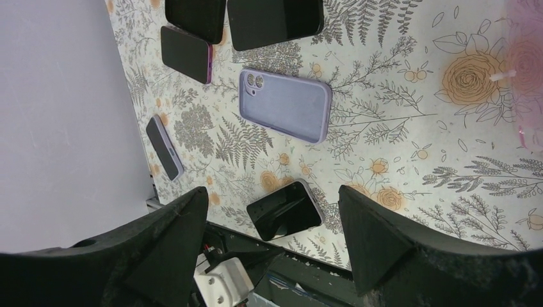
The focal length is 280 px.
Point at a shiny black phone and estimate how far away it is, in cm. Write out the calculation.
Position in the image: (285, 212)
Endpoints: (274, 192), (294, 232)
Apparent size = sqrt((294 - 274)^2 + (232 - 192)^2) = 45 px
Real size ≈ 6.9 cm
Distance = focal length * real size / apparent size = 280 * 6.9 / 45 = 42.9 cm
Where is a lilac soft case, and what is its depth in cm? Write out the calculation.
Position in the image: (285, 102)
Endpoints: (278, 131), (288, 76)
Apparent size = sqrt((288 - 278)^2 + (131 - 76)^2) = 56 px
Real size ≈ 7.6 cm
Distance = focal length * real size / apparent size = 280 * 7.6 / 56 = 38.0 cm
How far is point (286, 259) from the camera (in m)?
0.461
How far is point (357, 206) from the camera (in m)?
0.114
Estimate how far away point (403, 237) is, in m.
0.077
